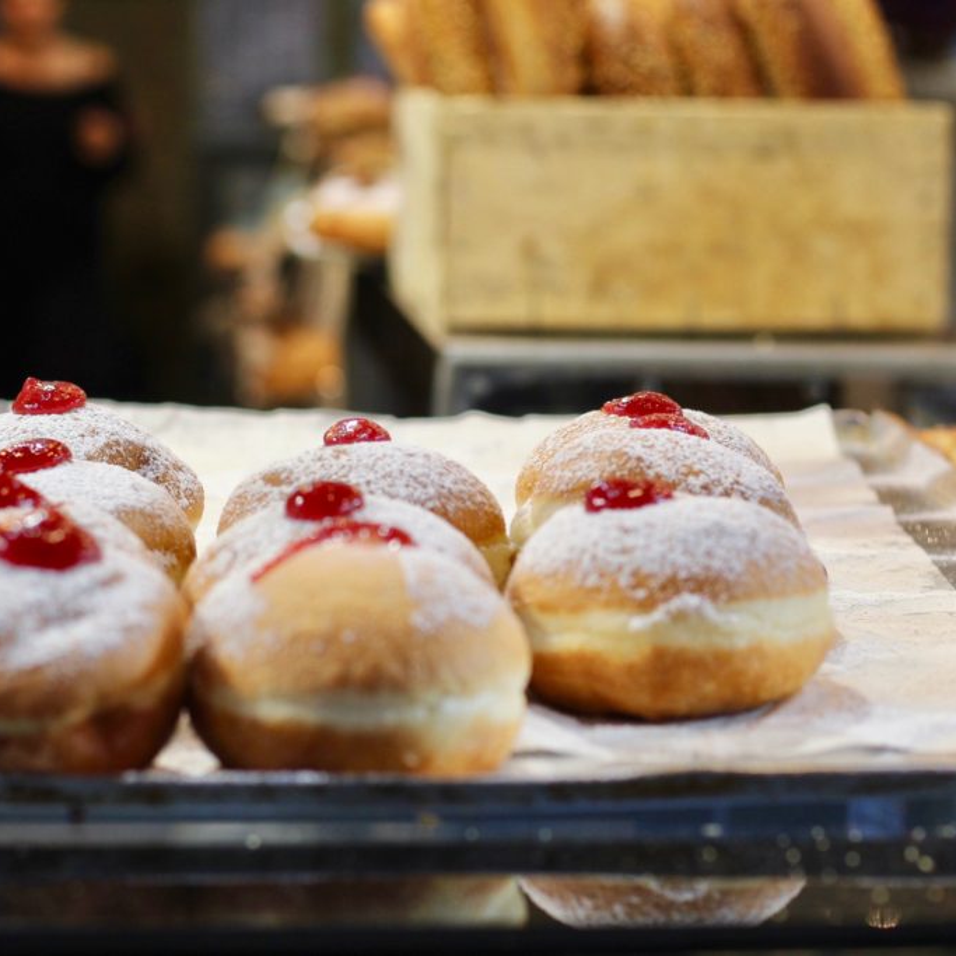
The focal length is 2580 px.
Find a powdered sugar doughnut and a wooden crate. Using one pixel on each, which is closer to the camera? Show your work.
Powdered sugar doughnut: pixel (357, 664), depth ≈ 72.5 cm
Wooden crate: pixel (671, 217), depth ≈ 154.4 cm
Compare the depths: 72.5 < 154.4
Closer: powdered sugar doughnut
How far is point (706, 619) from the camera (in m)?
0.79
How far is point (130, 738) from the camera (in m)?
0.73
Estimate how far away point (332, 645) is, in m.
0.73
